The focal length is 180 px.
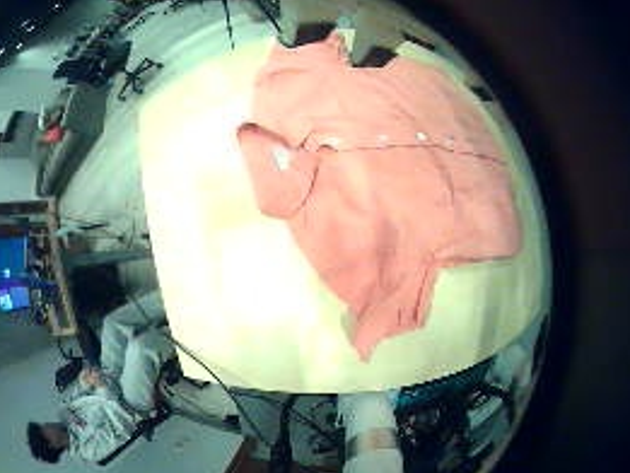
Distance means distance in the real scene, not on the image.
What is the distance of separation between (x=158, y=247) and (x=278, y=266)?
273 mm

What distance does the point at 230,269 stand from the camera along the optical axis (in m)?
0.284

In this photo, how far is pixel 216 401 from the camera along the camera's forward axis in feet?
3.176

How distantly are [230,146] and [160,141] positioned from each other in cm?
20.1

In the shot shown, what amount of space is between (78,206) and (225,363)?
10.743 ft

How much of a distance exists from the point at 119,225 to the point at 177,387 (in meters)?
1.792

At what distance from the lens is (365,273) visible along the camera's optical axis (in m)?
0.287

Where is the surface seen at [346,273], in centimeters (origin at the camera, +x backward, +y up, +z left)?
(-28.7, -5.4, -4.9)

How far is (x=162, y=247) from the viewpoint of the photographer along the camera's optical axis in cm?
28.7

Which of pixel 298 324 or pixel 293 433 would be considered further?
pixel 293 433

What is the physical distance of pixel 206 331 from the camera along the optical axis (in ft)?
0.910

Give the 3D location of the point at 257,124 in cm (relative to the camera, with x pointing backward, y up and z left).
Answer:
(-26.5, 18.2, 7.3)

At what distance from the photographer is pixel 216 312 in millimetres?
279

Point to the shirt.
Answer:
(385, 165)

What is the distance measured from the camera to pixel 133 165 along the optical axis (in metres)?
1.104

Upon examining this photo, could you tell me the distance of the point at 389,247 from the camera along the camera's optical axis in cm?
27.2

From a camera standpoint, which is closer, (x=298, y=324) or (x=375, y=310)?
(x=375, y=310)
